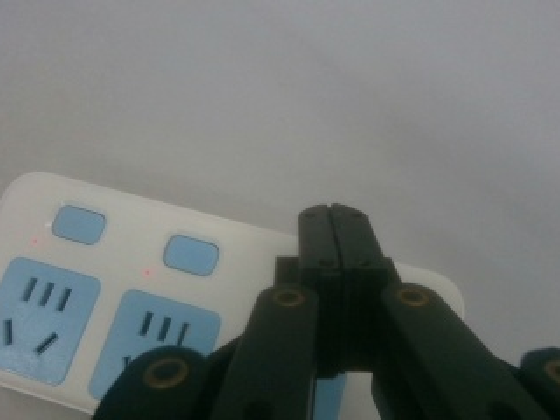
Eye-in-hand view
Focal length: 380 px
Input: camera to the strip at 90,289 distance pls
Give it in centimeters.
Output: 12.8
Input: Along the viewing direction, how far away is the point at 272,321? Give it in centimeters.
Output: 6.5
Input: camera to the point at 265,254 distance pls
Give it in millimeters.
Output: 129
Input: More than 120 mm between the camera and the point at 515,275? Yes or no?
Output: Yes.
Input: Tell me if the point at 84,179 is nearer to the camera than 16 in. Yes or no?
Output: Yes.
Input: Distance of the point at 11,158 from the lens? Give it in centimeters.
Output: 17.8
